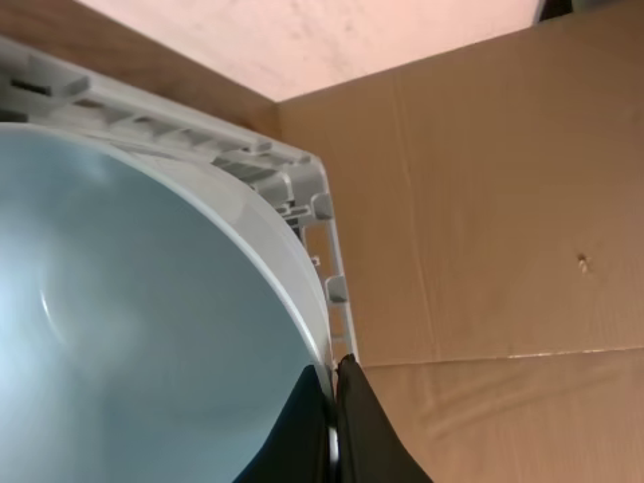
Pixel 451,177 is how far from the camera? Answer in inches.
22.7
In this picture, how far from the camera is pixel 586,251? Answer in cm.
53.0
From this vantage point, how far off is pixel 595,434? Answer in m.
0.547
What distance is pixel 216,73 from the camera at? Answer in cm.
51.3
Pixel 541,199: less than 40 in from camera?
yes
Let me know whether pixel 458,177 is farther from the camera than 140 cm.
no
